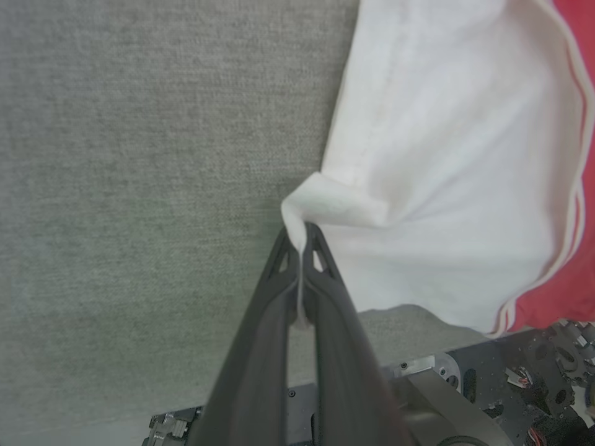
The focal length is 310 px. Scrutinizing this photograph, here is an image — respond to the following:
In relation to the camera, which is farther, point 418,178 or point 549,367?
point 549,367

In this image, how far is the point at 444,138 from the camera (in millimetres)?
106

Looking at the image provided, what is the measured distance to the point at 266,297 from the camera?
0.074 meters

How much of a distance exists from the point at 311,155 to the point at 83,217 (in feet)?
0.260

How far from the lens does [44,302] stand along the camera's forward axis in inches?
3.93

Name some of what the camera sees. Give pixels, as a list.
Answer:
- cloth (450, 160)

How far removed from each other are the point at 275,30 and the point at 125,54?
0.047 metres

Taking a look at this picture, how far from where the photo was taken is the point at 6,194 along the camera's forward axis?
87mm

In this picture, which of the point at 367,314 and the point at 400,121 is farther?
the point at 367,314

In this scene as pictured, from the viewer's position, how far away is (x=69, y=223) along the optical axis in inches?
3.71

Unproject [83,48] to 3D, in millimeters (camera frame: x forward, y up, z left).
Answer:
(82, 51, 62)

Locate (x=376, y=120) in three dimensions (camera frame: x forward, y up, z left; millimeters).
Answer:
(102, 35, -27)

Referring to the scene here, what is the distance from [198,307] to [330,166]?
73 millimetres

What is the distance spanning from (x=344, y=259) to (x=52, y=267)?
102 millimetres

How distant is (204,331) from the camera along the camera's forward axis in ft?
0.396

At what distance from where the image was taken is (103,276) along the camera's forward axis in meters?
0.103

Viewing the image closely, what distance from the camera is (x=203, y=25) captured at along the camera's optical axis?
0.089 meters

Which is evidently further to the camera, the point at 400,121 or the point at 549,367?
the point at 549,367
